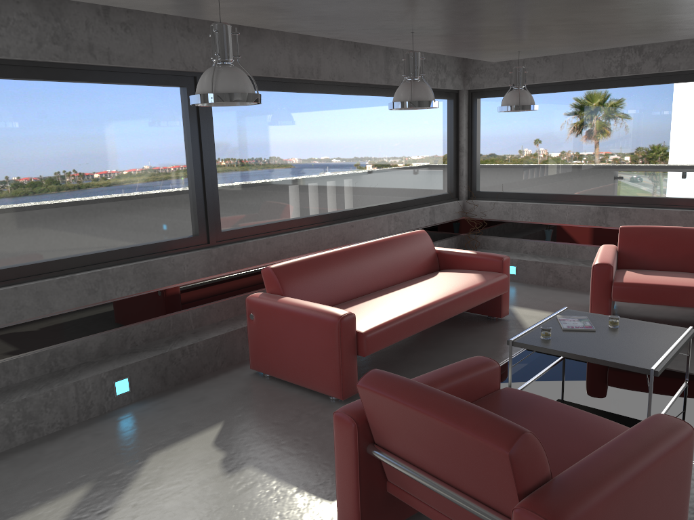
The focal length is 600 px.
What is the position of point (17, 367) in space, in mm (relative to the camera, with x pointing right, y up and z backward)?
(-2267, -738, -4132)

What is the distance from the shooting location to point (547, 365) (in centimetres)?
489

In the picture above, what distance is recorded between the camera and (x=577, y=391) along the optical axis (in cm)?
441

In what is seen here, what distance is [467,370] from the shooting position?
10.2 ft

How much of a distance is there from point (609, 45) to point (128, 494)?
215 inches

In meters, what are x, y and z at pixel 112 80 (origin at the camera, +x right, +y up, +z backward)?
(-1.77, 1.35, -4.52)

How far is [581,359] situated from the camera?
3.95 metres

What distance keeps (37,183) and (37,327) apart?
3.34 ft

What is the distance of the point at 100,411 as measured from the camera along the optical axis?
14.1 feet

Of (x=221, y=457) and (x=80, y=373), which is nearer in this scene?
(x=221, y=457)

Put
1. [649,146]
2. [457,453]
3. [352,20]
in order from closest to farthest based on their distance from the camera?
[457,453] → [352,20] → [649,146]

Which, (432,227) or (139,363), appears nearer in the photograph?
(139,363)

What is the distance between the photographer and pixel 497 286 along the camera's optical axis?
5.74 metres

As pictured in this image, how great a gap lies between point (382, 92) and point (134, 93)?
312 cm

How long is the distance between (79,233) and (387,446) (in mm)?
3054

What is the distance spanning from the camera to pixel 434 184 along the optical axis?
8.06m

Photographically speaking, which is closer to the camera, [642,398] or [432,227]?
[642,398]

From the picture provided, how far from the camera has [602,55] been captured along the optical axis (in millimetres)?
6891

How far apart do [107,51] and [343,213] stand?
119 inches

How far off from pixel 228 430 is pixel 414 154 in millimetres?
4716

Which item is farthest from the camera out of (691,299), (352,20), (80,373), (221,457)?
(691,299)

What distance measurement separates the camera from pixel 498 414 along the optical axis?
2964 millimetres

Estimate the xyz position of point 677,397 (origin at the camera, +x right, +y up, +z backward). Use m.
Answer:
(2.33, -0.97, -4.24)
